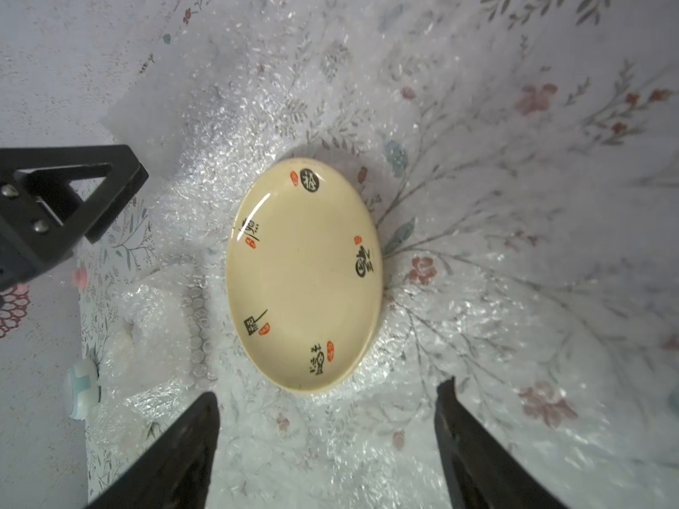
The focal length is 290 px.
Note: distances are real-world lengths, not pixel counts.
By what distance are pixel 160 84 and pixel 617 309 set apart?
50.5 centimetres

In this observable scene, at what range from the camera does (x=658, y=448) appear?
0.11m

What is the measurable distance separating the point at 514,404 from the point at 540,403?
10 millimetres

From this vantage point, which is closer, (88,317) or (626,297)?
(626,297)

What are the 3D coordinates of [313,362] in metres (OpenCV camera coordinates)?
(-0.019, 0.072, 0.204)

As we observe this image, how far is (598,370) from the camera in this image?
121 mm

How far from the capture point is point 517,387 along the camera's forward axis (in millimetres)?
137

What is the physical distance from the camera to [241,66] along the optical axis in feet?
0.88

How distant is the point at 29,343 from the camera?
61.0 cm

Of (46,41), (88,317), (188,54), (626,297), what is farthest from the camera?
(88,317)

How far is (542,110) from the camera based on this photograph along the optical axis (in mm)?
131

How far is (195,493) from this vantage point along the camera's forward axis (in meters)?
0.08

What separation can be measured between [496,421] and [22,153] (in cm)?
28.1

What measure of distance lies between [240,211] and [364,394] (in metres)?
0.17

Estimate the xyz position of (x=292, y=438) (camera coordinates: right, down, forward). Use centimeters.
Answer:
(-3.7, 13.5, 22.5)

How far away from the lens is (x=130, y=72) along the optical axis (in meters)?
0.45

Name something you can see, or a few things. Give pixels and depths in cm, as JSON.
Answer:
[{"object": "flattened bubble wrap sheet", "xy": [474, 326], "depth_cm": 14.8}]

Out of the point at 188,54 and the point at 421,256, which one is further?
the point at 188,54
